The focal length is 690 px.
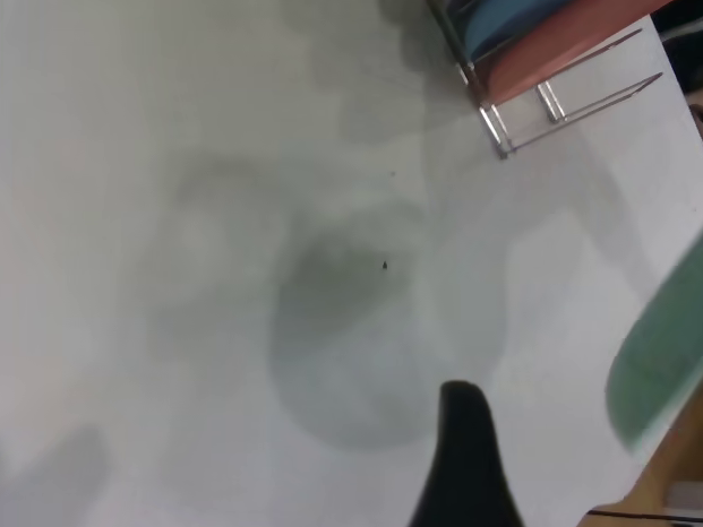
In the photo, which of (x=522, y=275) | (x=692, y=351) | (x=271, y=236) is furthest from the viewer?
(x=692, y=351)

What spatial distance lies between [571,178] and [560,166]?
15 millimetres

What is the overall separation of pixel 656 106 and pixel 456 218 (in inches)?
14.01

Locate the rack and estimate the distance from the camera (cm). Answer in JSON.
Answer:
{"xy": [556, 103], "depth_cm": 59.6}

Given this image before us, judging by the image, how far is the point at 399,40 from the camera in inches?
19.37

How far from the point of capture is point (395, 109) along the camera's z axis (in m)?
0.475

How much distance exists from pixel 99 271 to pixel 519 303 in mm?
305

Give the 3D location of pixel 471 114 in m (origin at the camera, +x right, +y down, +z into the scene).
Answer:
(0.090, -0.112, 0.525)

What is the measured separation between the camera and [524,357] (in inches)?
19.80

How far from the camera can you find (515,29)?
17.06 inches

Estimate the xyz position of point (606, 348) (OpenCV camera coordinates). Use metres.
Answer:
(0.209, 0.070, 0.570)

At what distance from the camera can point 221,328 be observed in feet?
1.180

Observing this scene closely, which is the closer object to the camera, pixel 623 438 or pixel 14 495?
pixel 14 495

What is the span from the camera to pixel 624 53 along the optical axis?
701 millimetres

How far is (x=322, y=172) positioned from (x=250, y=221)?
0.063 m

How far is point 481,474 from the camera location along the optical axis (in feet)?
0.308

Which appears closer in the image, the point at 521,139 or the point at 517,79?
the point at 517,79

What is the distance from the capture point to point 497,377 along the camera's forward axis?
1.578 ft
